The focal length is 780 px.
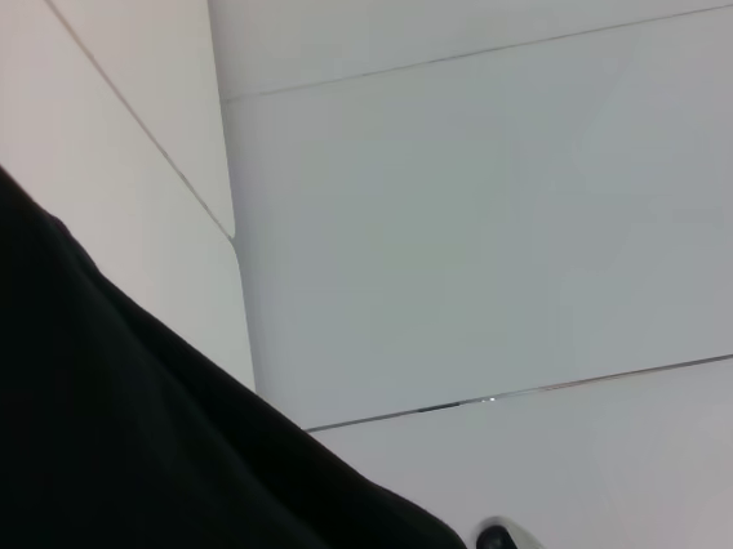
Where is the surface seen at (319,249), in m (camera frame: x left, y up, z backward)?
(0.048, 0.025, -0.793)

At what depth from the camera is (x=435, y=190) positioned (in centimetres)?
79.5

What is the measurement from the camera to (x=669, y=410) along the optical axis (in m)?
0.722

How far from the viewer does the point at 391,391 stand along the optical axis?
75.0 centimetres

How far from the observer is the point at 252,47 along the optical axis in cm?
85.7

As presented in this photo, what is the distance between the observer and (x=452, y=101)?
0.817 m

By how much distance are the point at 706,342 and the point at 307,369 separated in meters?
0.376

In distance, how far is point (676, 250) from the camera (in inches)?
29.81

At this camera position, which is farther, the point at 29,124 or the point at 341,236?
the point at 341,236

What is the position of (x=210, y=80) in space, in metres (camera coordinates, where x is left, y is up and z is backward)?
(0.160, 0.200, -0.820)

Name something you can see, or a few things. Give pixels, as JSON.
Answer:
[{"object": "cloth", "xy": [125, 465]}]

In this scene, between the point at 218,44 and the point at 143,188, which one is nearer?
the point at 143,188

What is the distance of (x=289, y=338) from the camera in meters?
0.773

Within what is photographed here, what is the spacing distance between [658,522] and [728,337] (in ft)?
0.602

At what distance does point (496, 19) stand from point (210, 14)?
0.309 metres

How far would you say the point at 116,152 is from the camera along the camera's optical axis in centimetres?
49.0

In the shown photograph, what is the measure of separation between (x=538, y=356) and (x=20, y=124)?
20.42 inches

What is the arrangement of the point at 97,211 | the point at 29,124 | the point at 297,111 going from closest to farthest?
the point at 29,124 → the point at 97,211 → the point at 297,111
